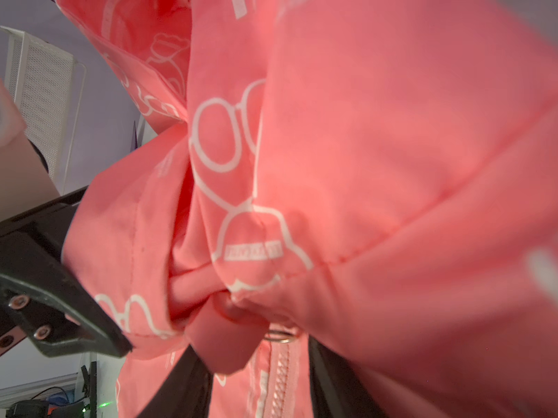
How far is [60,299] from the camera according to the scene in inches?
3.56

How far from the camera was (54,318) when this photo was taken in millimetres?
116

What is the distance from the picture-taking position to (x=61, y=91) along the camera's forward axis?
0.395 meters

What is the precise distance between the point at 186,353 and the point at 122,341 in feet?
0.118

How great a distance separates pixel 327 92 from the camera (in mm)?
64

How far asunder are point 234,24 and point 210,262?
3.11 inches

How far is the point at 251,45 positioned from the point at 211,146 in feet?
0.110

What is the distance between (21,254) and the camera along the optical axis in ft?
0.328

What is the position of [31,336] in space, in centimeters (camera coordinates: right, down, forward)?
(-13.1, 6.3, 11.3)

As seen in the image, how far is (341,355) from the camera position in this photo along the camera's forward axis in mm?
78

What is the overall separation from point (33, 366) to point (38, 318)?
829mm

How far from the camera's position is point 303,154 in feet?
0.228

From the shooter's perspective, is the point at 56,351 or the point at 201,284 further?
the point at 56,351

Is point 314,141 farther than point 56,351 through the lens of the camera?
No

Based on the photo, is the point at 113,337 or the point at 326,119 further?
the point at 113,337

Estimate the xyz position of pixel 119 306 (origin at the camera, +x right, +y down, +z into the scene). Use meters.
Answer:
(-0.063, 0.036, 0.087)

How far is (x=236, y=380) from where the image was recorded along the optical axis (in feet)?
0.472
